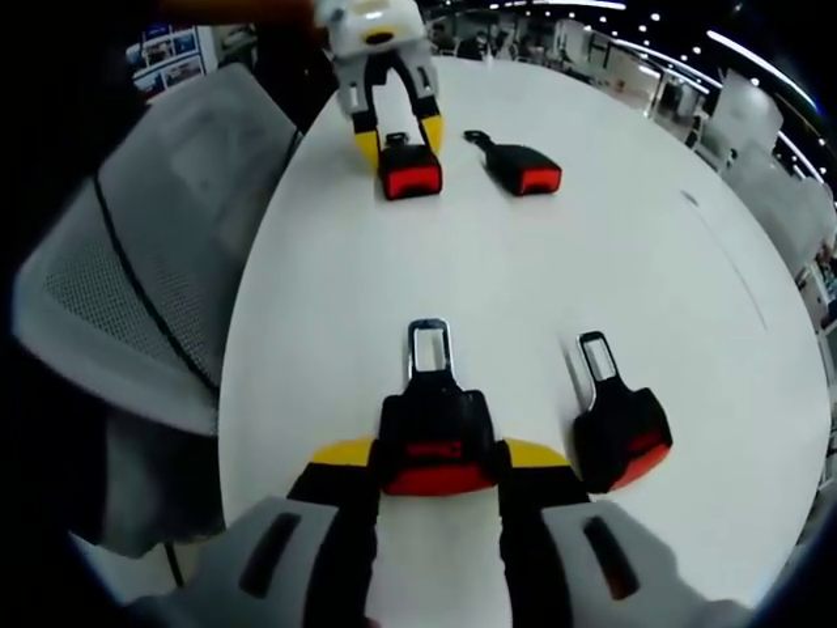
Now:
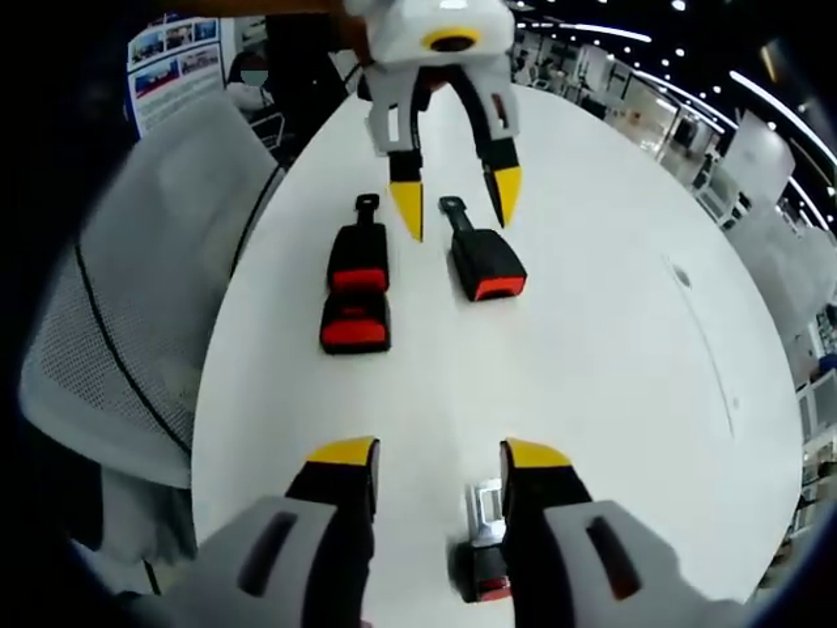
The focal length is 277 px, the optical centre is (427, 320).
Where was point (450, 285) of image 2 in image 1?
[494, 187]
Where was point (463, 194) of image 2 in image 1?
[481, 128]
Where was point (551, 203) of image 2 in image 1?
[562, 138]
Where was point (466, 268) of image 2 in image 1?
[506, 171]
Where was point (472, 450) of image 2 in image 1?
[556, 314]
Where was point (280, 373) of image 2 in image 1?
[336, 267]
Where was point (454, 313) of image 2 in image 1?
[504, 205]
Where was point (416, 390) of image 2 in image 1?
[487, 263]
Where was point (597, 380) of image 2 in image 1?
[642, 261]
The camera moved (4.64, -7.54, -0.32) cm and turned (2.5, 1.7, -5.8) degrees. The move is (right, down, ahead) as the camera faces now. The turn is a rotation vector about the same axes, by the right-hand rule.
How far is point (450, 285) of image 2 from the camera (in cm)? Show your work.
Same point in image 1: (494, 187)
Lens distortion: too large to triangulate
Depth ≈ 23.9 cm
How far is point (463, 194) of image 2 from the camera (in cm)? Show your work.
Same point in image 1: (481, 128)
Lens distortion: too large to triangulate
Depth ≈ 32.2 cm
